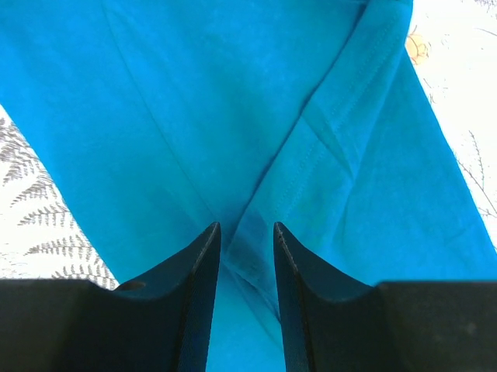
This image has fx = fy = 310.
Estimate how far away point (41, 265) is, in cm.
18.5
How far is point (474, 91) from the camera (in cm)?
16.7
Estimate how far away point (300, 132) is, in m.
0.161
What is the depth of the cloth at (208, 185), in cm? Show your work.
Real size ≈ 22.4 cm
Edge pixels: (57, 185), (466, 185)
Size in the image = 466 − 57 = 409 px
Depth = focal length × real size / size in the image = 310 × 22.4 / 409 = 17.0 cm
